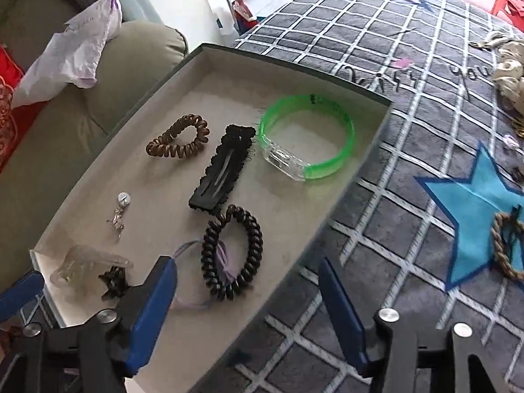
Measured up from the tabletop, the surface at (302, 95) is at 1.6 cm.
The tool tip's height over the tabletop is 5.6 cm.
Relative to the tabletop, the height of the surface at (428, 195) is 0.0 cm.
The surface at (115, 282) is 1.6 cm above the tabletop.
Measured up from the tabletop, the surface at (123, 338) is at 11.4 cm.
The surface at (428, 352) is 9.9 cm above the tabletop.
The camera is 18.4 cm above the tabletop.
